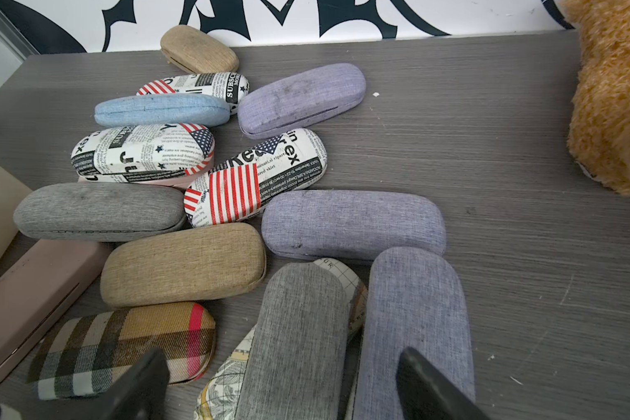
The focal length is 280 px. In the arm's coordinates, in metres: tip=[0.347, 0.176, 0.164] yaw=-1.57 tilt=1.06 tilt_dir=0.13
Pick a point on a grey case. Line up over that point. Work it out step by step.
Grey case: pixel (111, 212)
Where the gripper would land: (316, 376)
Gap right in the picture ≈ -0.194 m
Gap up in the picture ≈ 0.128 m
Picture right, in the arm's axes = (cos(yaw), sin(yaw)) = (cos(-1.57), sin(-1.57)) = (0.001, -1.000)
Picture up, in the arm's axes = (-sin(yaw), cos(yaw)) = (1.000, 0.001)
Move = gap right × picture right + gap up × picture up = -0.194 × (0.001, -1.000) + 0.128 × (1.000, 0.001) = (0.128, 0.194) m
Target = tip + move = (0.347, 0.176) + (0.128, 0.194) = (0.475, 0.370) m
Distance to move = √(0.128² + 0.194²) = 0.232 m
Lined up before the move (within 0.02 m)? 0.232 ≥ 0.02, so no
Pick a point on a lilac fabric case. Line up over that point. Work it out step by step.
Lilac fabric case: pixel (310, 97)
Where the gripper would land: (316, 376)
Gap right in the picture ≈ 0.002 m
Gap up in the picture ≈ 0.260 m
Picture right, in the arm's axes = (cos(yaw), sin(yaw)) = (cos(-1.57), sin(-1.57)) = (0.001, -1.000)
Picture up, in the arm's axes = (-sin(yaw), cos(yaw)) = (1.000, 0.001)
Move = gap right × picture right + gap up × picture up = 0.002 × (0.001, -1.000) + 0.260 × (1.000, 0.001) = (0.260, -0.002) m
Target = tip + move = (0.347, 0.176) + (0.260, -0.002) = (0.607, 0.174) m
Distance to move = √(0.260² + (-0.002)²) = 0.260 m
Lined up before the move (within 0.02 m)? 0.260 ≥ 0.02, so no
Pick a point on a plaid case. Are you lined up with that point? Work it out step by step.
Plaid case: pixel (86, 353)
Where the gripper would land: (316, 376)
Gap right in the picture ≈ -0.188 m
Gap up in the picture ≈ 0.016 m
Picture right, in the arm's axes = (cos(yaw), sin(yaw)) = (cos(-1.57), sin(-1.57)) = (0.001, -1.000)
Picture up, in the arm's axes = (-sin(yaw), cos(yaw)) = (1.000, 0.001)
Move = gap right × picture right + gap up × picture up = -0.188 × (0.001, -1.000) + 0.016 × (1.000, 0.001) = (0.016, 0.188) m
Target = tip + move = (0.347, 0.176) + (0.016, 0.188) = (0.363, 0.364) m
Distance to move = √(0.016² + 0.188²) = 0.189 m
Lined up (within 0.02 m)? 0.189 ≥ 0.02, so no
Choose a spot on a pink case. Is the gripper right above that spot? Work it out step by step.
Pink case: pixel (20, 307)
Where the gripper would land: (316, 376)
Gap right in the picture ≈ -0.284 m
Gap up in the picture ≈ 0.054 m
Picture right, in the arm's axes = (cos(yaw), sin(yaw)) = (cos(-1.57), sin(-1.57)) = (0.001, -1.000)
Picture up, in the arm's axes = (-sin(yaw), cos(yaw)) = (1.000, 0.001)
Move = gap right × picture right + gap up × picture up = -0.284 × (0.001, -1.000) + 0.054 × (1.000, 0.001) = (0.054, 0.284) m
Target = tip + move = (0.347, 0.176) + (0.054, 0.284) = (0.401, 0.460) m
Distance to move = √(0.054² + 0.284²) = 0.289 m
Lined up (within 0.02 m)? 0.289 ≥ 0.02, so no
